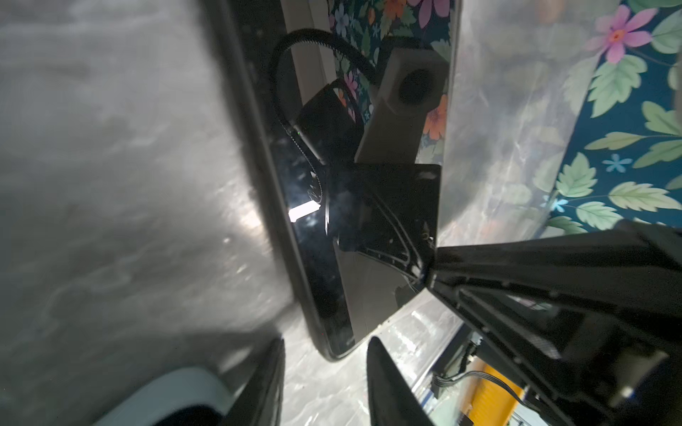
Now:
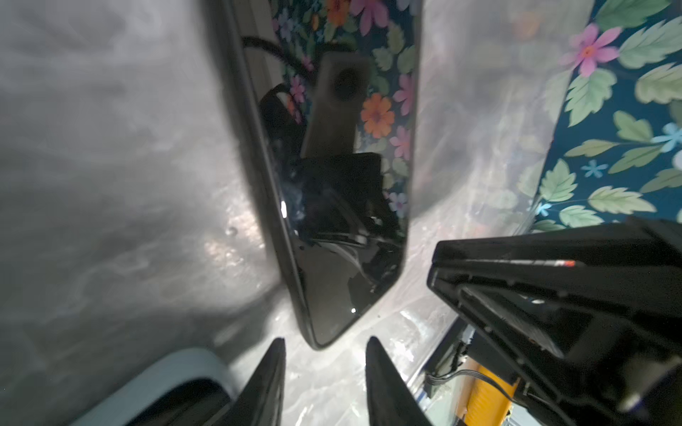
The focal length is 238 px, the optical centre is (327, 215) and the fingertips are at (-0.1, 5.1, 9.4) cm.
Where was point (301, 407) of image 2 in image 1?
[306, 416]
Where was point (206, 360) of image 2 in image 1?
[205, 382]
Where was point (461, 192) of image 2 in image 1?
[478, 189]
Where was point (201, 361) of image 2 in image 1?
[200, 384]
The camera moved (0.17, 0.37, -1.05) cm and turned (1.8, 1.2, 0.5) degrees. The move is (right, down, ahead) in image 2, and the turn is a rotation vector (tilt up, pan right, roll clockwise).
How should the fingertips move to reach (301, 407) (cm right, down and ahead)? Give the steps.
Match in image 1: (306, 416)
Lens distortion: small
Corrected for the turn = (306, 416) rotated by (-1.8, -1.2, -0.5) degrees = (302, 430)
Parallax in y = 430 - 407 = 23 px
Pixels from centre = 430 - 215 = 215 px
Depth = (focal length * move down - pixels from centre * move ahead) / parallax = (238 * 0.37 - 215 * (-1.05)) / 23 = (88.06 - (-225.75)) / 23 = 313.81 / 23 = 13.6 cm
Right of the camera ≈ -1.5 cm
Down from the camera ≈ 10.2 cm
Offset = (right, down, depth) - fingertips = (-1.5, 10.2, 13.6) - (-0.1, 5.1, 9.4) = (-1.4, 5.1, 4.2) cm
Between the fingers? no
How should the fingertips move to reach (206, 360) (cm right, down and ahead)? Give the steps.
Match in image 1: (205, 382)
Lens distortion: small
Corrected for the turn = (205, 382) rotated by (-1.8, -1.2, -0.5) degrees = (197, 397)
Parallax in y = 397 - 360 = 37 px
Pixels from centre = 397 - 215 = 182 px
Depth = (focal length * move down - pixels from centre * move ahead) / parallax = (238 * 0.37 - 182 * (-1.05)) / 37 = (88.06 - (-191.1)) / 37 = 279.16 / 37 = 7.5 cm
Right of the camera ≈ -3.8 cm
Down from the camera ≈ 4.3 cm
Offset = (right, down, depth) - fingertips = (-3.8, 4.3, 7.5) - (-0.1, 5.1, 9.4) = (-3.7, -0.8, -1.9) cm
Between the fingers? maybe
